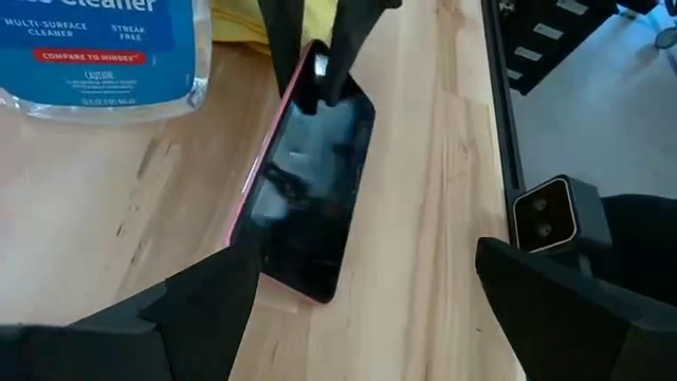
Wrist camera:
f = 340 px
Input: What's the depth to point (185,295) in millimetres?
Output: 67 mm
Input: What's the depth to point (477,165) in millimetres?
Output: 267 mm
Input: What's the depth to point (142,245) in millimetres?
Output: 176 mm
